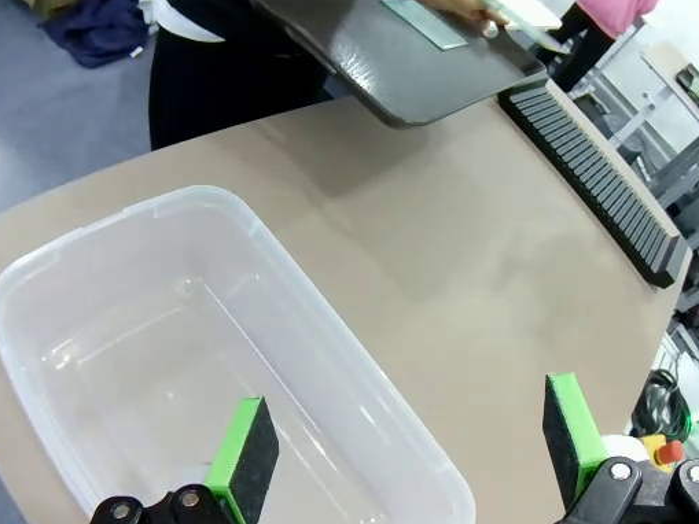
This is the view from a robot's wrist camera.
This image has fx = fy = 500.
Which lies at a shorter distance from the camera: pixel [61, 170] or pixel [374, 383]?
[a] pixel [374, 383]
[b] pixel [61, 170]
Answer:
[a]
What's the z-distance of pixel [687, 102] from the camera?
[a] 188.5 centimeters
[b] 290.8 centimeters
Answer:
[a]
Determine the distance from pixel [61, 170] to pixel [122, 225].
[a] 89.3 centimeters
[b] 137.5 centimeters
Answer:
[b]
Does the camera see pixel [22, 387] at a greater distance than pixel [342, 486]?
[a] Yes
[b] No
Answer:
[b]
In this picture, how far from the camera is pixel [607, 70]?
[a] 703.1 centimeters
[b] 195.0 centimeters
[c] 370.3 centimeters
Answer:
[c]
